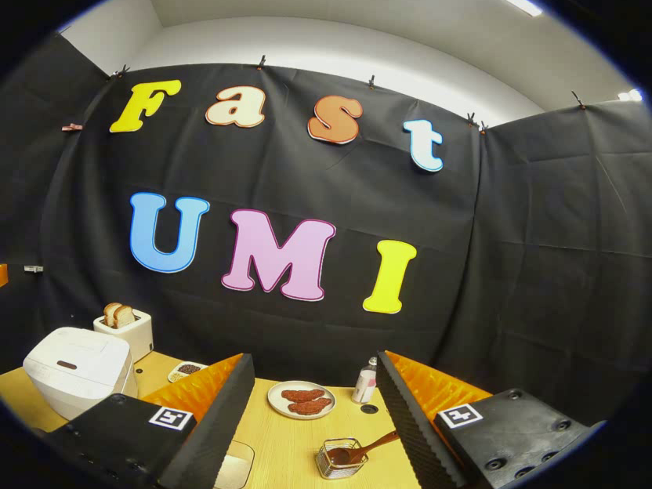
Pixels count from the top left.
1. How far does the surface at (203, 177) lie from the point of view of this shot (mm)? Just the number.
772
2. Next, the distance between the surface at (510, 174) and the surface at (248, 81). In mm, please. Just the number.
1225
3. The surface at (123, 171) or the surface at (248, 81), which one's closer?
surface at (123, 171)
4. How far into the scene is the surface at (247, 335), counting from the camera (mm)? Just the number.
804
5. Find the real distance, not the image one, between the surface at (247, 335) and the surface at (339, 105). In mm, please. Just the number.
1076
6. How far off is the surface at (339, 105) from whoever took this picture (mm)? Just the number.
880
